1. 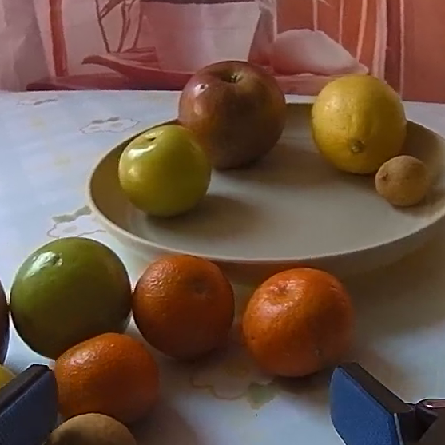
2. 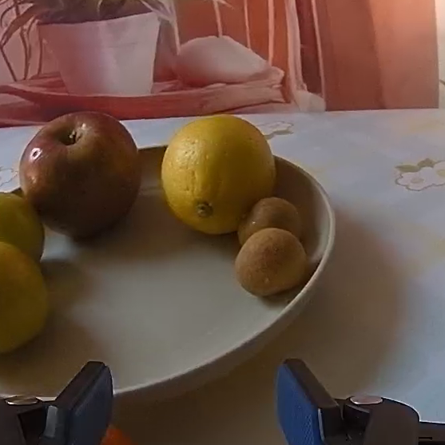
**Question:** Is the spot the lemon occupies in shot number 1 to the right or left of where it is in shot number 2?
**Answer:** right

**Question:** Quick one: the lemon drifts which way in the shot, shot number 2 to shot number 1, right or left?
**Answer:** right

